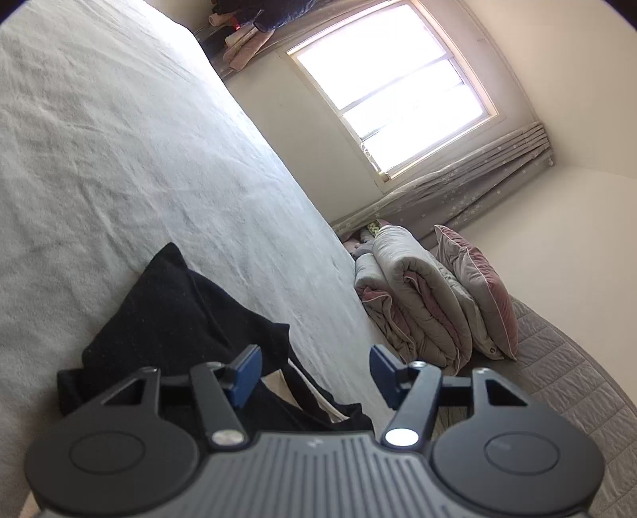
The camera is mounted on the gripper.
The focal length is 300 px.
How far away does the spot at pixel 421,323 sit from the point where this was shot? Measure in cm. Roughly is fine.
Approximately 93 centimetres.
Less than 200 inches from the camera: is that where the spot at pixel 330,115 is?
yep
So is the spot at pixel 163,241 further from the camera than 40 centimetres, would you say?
nope
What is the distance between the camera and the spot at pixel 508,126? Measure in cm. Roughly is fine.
I'd estimate 196 centimetres.
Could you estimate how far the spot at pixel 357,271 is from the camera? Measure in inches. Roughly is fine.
43 inches, roughly.
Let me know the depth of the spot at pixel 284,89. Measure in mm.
I'd estimate 1961 millimetres.
